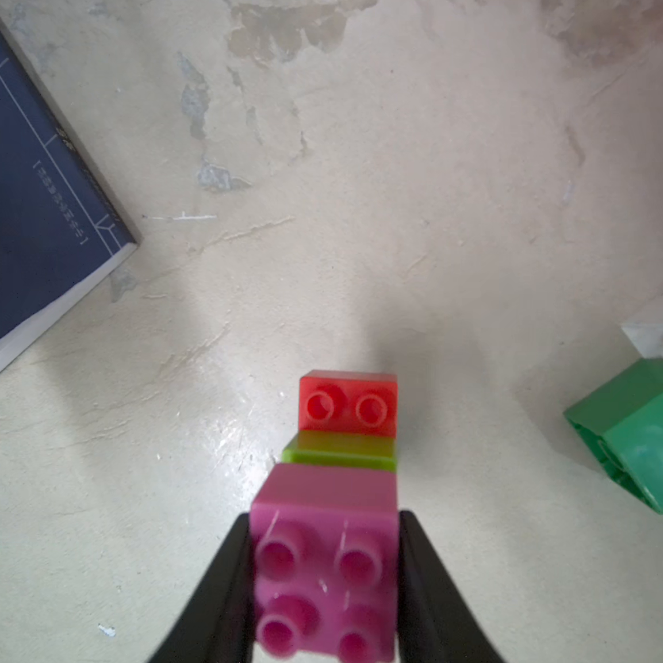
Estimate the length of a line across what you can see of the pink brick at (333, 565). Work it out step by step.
Real size: about 3.0 cm
Edge pixels: (256, 564), (396, 567)
Size in pixels = sqrt((396 - 256)^2 + (567 - 564)^2) = 140 px
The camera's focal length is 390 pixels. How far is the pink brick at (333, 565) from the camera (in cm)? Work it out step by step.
Depth = focal length * real size / size in pixels = 390 * 3.0 / 140 = 8.4 cm
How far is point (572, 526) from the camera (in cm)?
16.7
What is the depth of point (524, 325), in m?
0.171
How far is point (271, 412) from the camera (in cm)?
18.9
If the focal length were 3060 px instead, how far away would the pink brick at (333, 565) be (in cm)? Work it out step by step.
Depth = focal length * real size / size in pixels = 3060 * 3.0 / 140 = 65.6 cm
